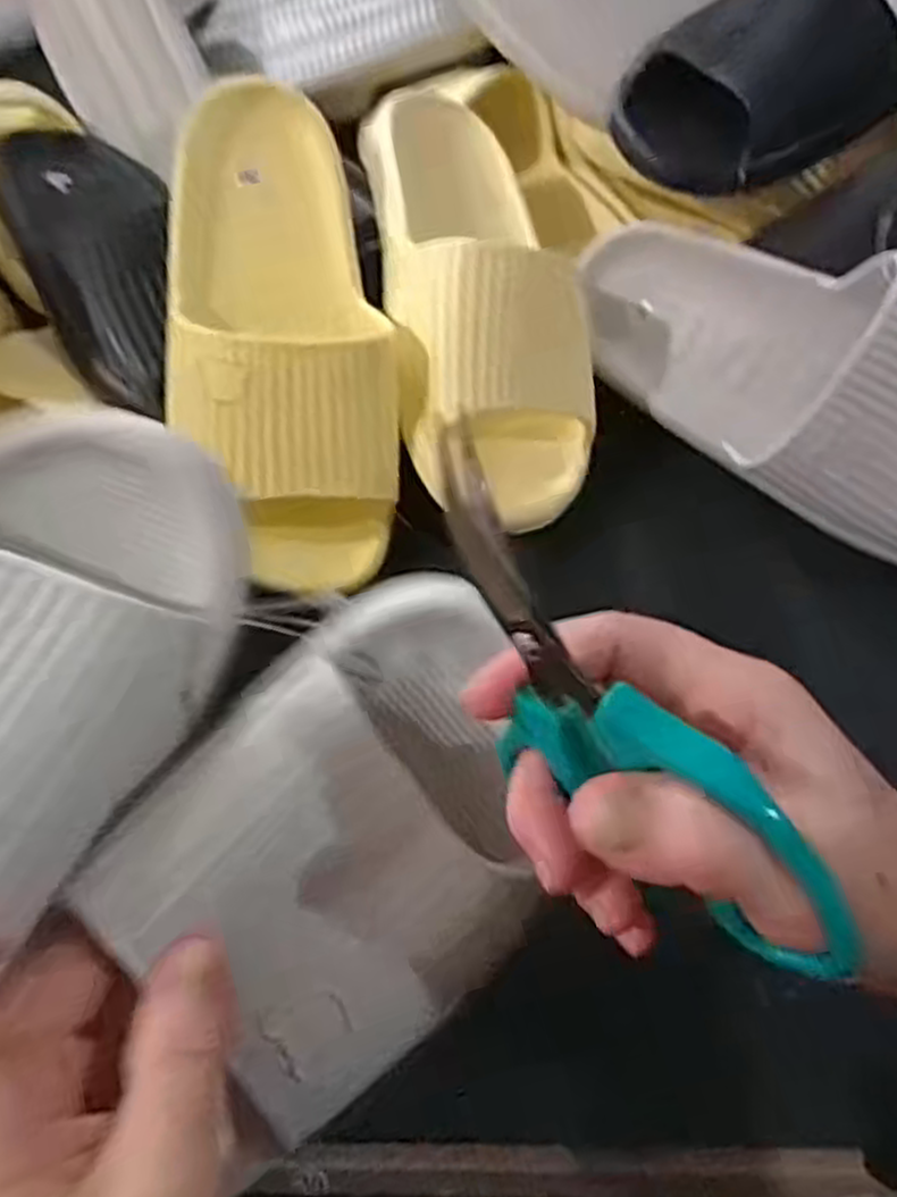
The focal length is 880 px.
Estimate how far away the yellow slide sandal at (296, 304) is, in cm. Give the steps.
Edge pixels: (283, 84), (283, 591)
Actual span ~ 23.5 cm
Span in pixels = 591 - 84 = 507 px
Depth = focal length * actual span / span in pixels = 880 * 23.5 / 507 = 40.8 cm
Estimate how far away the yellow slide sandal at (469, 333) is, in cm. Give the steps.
Edge pixels: (446, 95), (517, 534)
Actual span ~ 21.6 cm
Span in pixels = sqrt((517 - 446)**2 + (534 - 95)**2) = 445 px
Depth = focal length * actual span / span in pixels = 880 * 21.6 / 445 = 42.7 cm
